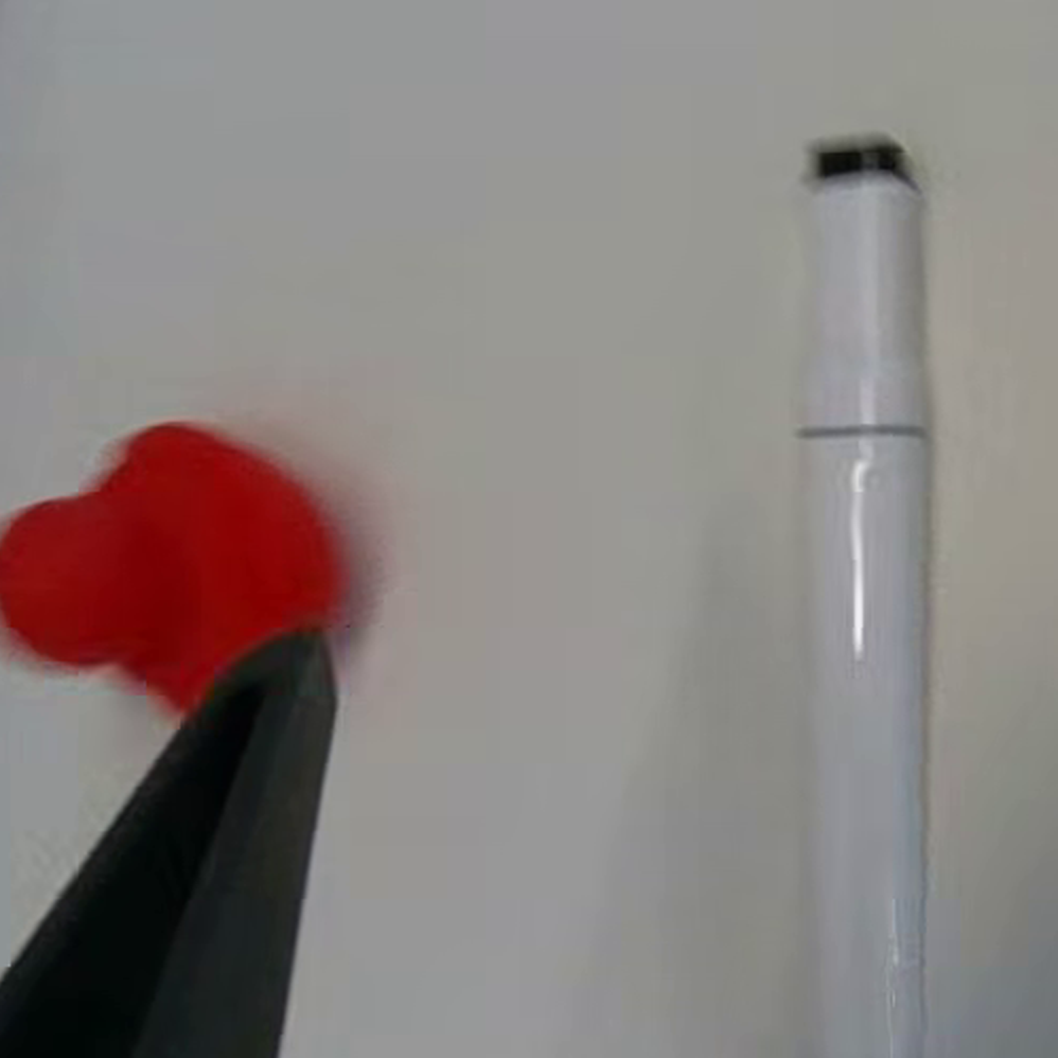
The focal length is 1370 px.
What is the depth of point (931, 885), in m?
0.205
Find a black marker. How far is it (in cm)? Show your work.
Position in the image: (866, 692)
Opposite edges: (810, 696), (926, 694)
Span in pixels = √((926 - 810)² + (696 - 694)²) = 116 px
True span ≈ 1.7 cm
Distance from the camera = focal length · true span / span in pixels = 1370 · 1.7 / 116 = 20.1 cm
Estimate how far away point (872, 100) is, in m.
0.191
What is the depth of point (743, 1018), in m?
0.220
